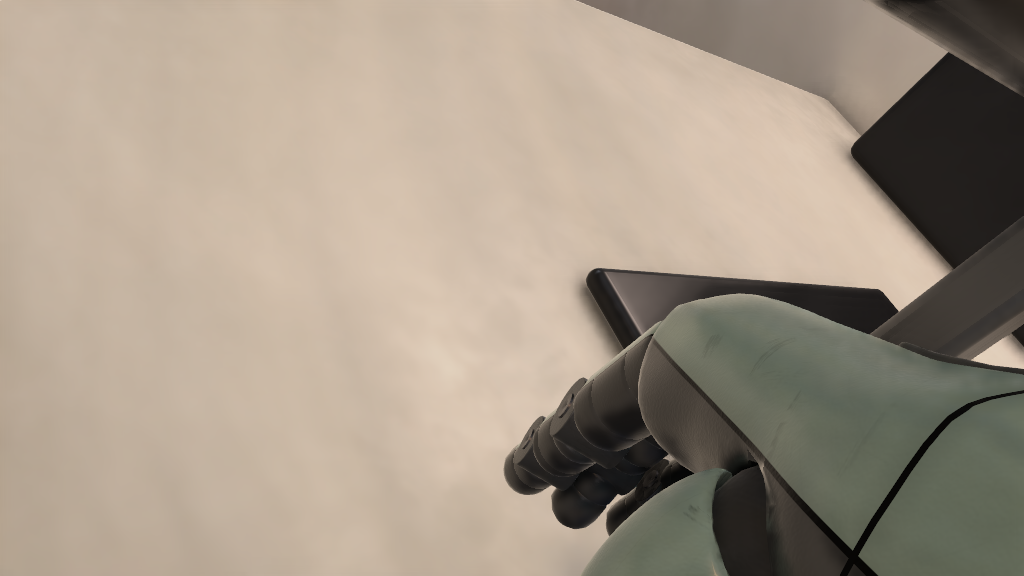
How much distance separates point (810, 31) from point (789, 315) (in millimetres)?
1177

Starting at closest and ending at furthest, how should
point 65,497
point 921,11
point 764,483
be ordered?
point 764,483 → point 921,11 → point 65,497

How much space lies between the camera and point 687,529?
0.281ft

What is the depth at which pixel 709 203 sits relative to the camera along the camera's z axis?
2.024 feet

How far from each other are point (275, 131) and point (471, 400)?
0.17 meters

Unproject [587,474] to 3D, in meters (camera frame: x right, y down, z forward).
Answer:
(0.021, 0.051, 0.209)

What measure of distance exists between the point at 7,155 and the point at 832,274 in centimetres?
59.8

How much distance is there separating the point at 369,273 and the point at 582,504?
0.17 m

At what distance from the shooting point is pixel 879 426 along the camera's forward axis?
0.07 m

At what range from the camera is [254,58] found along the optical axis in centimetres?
41.0

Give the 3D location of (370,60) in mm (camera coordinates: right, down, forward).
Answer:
(-88, -141, 475)

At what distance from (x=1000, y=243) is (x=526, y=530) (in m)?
0.31

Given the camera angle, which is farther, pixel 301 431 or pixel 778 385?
pixel 301 431

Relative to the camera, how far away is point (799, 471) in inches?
3.03

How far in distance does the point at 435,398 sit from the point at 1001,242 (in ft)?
1.04

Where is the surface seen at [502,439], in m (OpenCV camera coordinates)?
(-0.004, 0.064, 0.322)

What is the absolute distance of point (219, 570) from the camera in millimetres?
226

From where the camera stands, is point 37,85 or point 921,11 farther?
point 37,85

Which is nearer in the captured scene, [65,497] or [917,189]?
[65,497]

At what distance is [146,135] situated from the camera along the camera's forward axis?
1.078 ft

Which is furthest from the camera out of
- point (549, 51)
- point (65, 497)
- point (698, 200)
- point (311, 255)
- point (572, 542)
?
point (549, 51)

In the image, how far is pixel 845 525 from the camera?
68 millimetres

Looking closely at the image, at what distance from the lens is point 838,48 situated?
3.653ft
